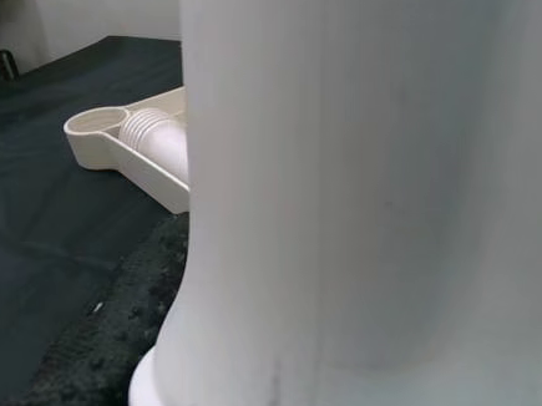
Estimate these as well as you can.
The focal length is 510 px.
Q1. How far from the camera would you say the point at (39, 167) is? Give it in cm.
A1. 45.3 centimetres

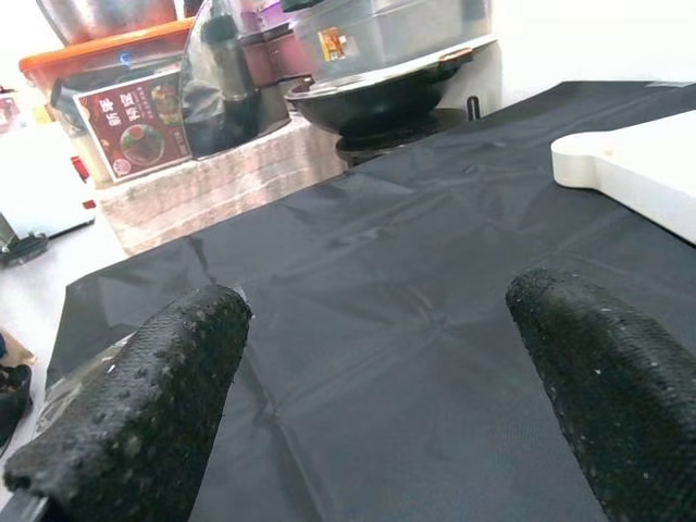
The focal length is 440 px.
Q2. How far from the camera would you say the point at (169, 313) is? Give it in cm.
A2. 7.8 centimetres

